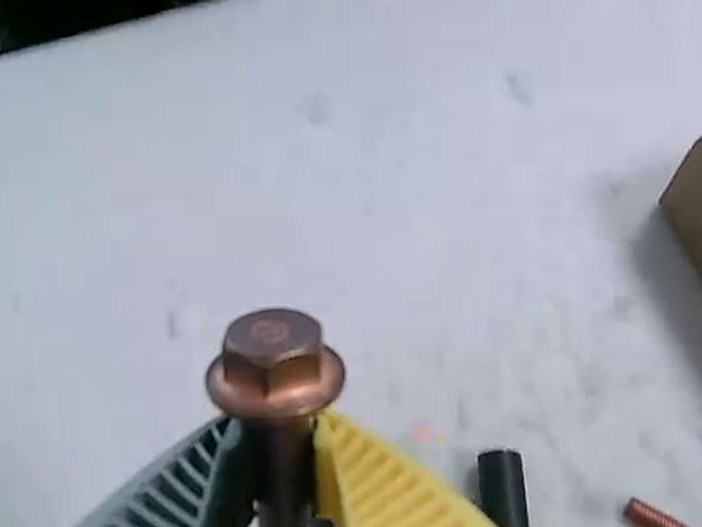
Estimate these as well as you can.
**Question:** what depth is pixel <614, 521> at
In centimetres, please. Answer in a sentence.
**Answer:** The range from the camera to pixel <614, 521> is 28.6 centimetres.

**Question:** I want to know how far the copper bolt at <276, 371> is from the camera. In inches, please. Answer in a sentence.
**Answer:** Measured from the camera, the copper bolt at <276, 371> is 4.3 inches away.

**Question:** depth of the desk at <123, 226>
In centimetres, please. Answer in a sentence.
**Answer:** The camera is separated from the desk at <123, 226> by 36.9 centimetres.

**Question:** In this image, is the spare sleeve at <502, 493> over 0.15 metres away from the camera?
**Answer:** Yes

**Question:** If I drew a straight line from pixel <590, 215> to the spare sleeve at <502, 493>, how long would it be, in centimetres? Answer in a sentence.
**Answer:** The segment joining pixel <590, 215> and the spare sleeve at <502, 493> has a length of 14.4 centimetres.

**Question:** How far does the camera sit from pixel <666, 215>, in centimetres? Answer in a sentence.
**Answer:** The distance between the lens and pixel <666, 215> is 35.3 centimetres.

